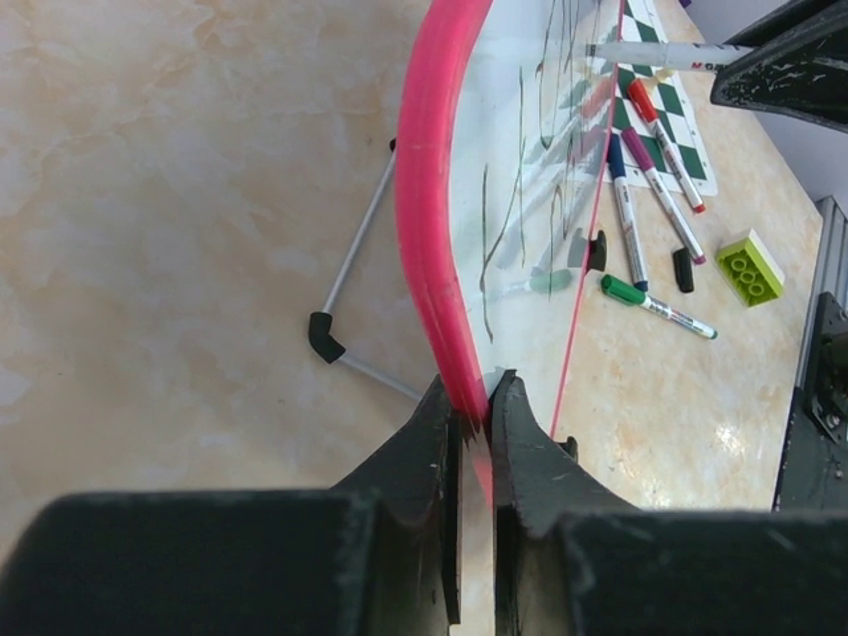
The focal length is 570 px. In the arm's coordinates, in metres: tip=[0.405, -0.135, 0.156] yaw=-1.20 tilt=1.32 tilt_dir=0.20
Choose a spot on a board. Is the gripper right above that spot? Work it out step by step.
Board: pixel (505, 113)
Spot straight below the gripper: (299, 462)
Error right in the picture ≈ -0.027 m, ignoring height (the point only appears right of the landing spot because of the viewpoint)
Error up in the picture ≈ 0.041 m
Picture right, in the arm's axes = (cos(yaw), sin(yaw)) = (cos(-1.20), sin(-1.20)) = (0.362, -0.932)
Picture up, in the arm's axes = (-sin(yaw), cos(yaw)) = (0.932, 0.362)
Move = error right * picture right + error up * picture up = -0.027 * (0.362, -0.932) + 0.041 * (0.932, 0.362) = (0.028, 0.040) m
New position = tip + move = (0.405, -0.135) + (0.028, 0.040) = (0.433, -0.095) m
Length of the move = sqrt(0.028^2 + 0.040^2) = 0.049 m
Lined up (within 0.02 m)? 0.049 >= 0.02, so no
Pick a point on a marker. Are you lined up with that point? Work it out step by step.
Marker: pixel (623, 292)
Spot straight below the gripper: (299, 462)
Error right in the picture ≈ 0.231 m
Error up in the picture ≈ 0.147 m
Picture right, in the arm's axes = (cos(yaw), sin(yaw)) = (cos(-1.20), sin(-1.20)) = (0.362, -0.932)
Picture up, in the arm's axes = (-sin(yaw), cos(yaw)) = (0.932, 0.362)
Move = error right * picture right + error up * picture up = 0.231 * (0.362, -0.932) + 0.147 * (0.932, 0.362) = (0.221, -0.162) m
New position = tip + move = (0.405, -0.135) + (0.221, -0.162) = (0.626, -0.297) m
Length of the move = sqrt(0.221^2 + (-0.162)^2) = 0.274 m
Lined up (within 0.02 m)? 0.274 >= 0.02, so no
